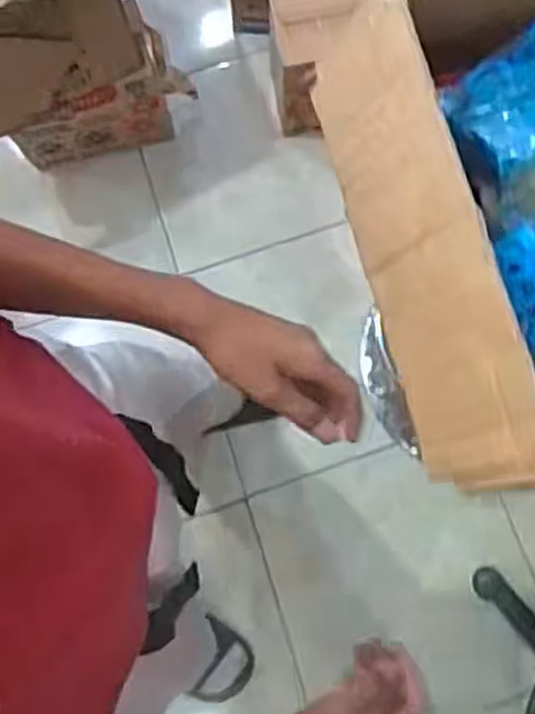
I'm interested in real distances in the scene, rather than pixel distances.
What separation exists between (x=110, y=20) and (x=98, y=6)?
0.041 metres

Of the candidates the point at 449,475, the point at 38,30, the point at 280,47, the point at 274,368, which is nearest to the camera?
the point at 274,368

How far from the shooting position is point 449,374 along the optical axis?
62.1 centimetres

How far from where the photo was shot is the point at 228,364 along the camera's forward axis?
565 millimetres

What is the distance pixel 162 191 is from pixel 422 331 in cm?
103.2

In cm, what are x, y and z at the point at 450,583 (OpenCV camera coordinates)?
(28.6, 33.9, 140.2)

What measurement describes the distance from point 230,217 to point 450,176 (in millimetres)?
967

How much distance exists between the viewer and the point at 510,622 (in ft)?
4.478

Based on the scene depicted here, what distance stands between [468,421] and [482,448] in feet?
0.071

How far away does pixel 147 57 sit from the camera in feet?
4.110

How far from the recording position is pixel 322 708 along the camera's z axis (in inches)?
23.20

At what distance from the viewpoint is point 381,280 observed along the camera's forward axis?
661 millimetres

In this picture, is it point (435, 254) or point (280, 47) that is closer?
point (435, 254)

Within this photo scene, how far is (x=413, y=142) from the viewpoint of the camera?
0.605m

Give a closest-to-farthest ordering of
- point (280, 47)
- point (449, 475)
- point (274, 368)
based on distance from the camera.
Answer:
point (274, 368) → point (449, 475) → point (280, 47)

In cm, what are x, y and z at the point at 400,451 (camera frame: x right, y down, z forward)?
(21.6, 14.3, 140.4)

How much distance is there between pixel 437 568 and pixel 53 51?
0.991 m

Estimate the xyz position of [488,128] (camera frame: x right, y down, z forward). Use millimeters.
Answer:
(194, -199, 697)

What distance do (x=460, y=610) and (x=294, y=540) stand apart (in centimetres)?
27.7

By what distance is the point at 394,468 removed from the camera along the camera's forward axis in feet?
4.626

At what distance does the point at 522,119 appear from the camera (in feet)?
2.273

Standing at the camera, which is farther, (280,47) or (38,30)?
(280,47)

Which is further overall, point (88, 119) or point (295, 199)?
point (295, 199)
